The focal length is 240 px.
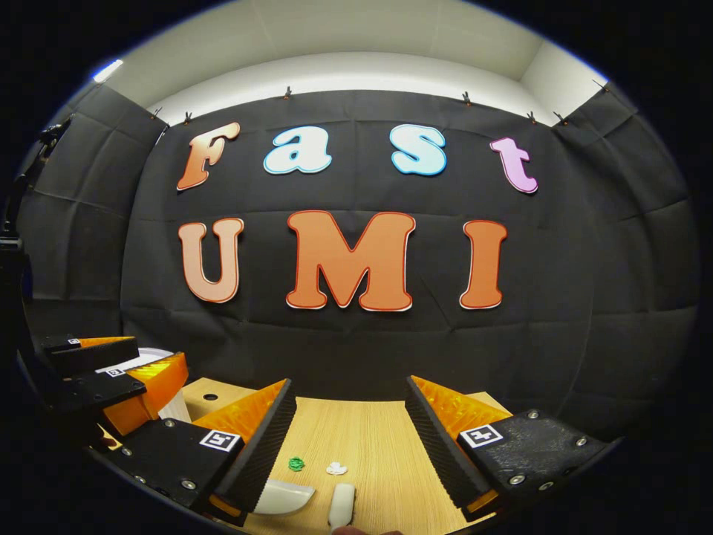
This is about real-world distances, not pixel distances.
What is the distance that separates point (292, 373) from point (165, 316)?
474mm

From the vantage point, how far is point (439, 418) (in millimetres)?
81

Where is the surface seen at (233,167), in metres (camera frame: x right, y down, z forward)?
(-0.415, -0.393, 0.669)

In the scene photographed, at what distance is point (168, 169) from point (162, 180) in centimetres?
7.1

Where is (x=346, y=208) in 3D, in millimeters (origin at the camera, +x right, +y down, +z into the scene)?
(-27, -186, 640)

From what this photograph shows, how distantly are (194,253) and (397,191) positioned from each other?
65.4cm

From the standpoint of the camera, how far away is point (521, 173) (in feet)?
2.150

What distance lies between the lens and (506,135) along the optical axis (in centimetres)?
68.4

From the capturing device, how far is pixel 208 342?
606 millimetres

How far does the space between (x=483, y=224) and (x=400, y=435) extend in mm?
713

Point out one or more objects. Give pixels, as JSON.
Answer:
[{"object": "broom", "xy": [341, 505]}]

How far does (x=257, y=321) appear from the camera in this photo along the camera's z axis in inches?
25.01

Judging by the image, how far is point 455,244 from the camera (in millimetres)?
639

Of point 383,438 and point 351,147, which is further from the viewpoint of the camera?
point 351,147

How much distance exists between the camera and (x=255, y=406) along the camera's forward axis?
9.2cm

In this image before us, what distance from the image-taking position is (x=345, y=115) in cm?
69.4

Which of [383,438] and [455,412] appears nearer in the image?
[455,412]

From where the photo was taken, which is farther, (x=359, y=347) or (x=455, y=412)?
(x=359, y=347)
